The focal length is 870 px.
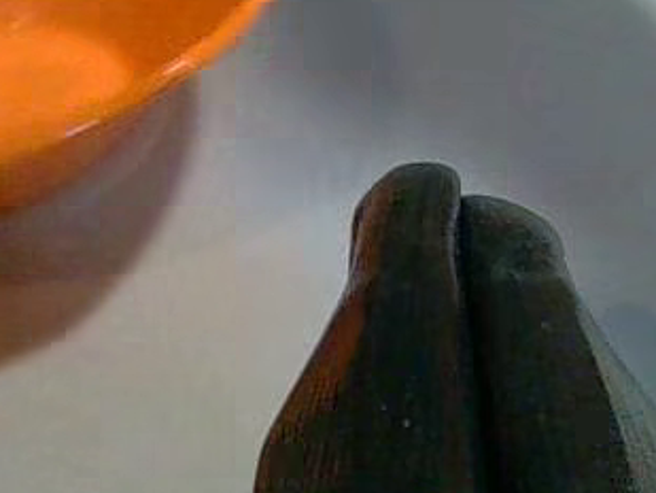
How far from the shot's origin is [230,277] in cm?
20.0

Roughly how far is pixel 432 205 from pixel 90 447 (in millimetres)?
112

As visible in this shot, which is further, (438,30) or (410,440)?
(438,30)

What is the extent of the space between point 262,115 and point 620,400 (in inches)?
7.46

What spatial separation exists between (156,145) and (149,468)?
0.098 m

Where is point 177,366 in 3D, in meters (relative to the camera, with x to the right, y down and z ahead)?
(-0.031, 0.025, 0.184)

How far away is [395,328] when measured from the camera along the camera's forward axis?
0.066 m

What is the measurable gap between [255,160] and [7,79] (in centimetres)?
8.7

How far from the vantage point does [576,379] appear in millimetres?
63

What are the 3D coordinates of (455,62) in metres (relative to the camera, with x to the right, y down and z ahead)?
(0.039, -0.056, 0.258)

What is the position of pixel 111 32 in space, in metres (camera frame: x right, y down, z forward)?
(-0.066, -0.066, 0.263)

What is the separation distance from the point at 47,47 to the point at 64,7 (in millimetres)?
15

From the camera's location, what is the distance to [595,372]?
0.065 m

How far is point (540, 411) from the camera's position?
0.061m

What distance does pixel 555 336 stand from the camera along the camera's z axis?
6.7cm

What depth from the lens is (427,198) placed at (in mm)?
85

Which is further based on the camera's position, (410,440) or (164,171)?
(164,171)

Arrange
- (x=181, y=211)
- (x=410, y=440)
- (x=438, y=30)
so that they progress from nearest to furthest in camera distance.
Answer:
(x=410, y=440) < (x=181, y=211) < (x=438, y=30)

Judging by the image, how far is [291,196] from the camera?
0.218 metres

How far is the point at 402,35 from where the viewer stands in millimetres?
270

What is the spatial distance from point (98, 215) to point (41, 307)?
2.9 centimetres

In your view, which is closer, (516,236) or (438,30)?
(516,236)

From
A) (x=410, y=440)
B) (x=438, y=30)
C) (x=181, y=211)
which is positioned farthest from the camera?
(x=438, y=30)
